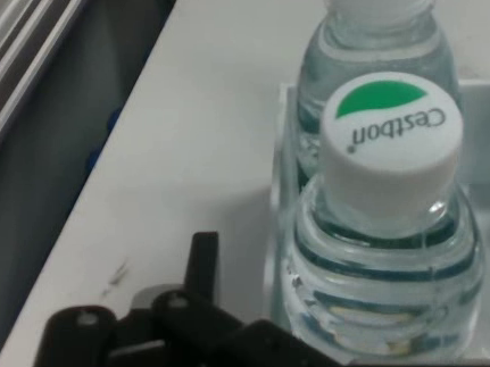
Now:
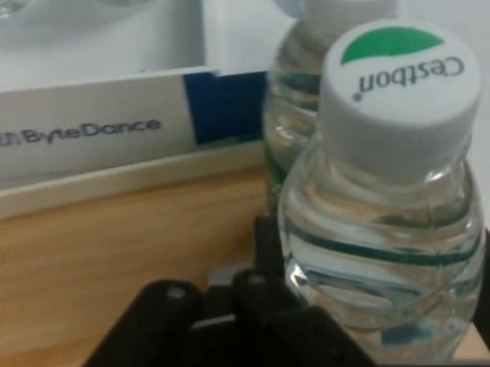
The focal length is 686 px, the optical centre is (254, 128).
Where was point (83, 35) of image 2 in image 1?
out of view
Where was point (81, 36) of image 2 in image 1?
out of view
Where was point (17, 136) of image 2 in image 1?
out of view
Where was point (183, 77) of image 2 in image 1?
out of view
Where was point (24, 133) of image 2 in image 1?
out of view
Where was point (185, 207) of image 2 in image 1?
out of view
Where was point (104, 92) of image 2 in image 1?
out of view
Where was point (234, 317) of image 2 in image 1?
on the gripper
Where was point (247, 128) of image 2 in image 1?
out of view
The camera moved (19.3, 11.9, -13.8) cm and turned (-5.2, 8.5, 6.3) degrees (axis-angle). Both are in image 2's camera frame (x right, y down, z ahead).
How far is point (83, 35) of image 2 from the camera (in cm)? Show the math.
Same point in image 1: out of view, so can't triangulate
Depth: about 46.6 cm
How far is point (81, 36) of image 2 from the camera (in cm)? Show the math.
Same point in image 1: out of view, so can't triangulate
Depth: about 46.6 cm
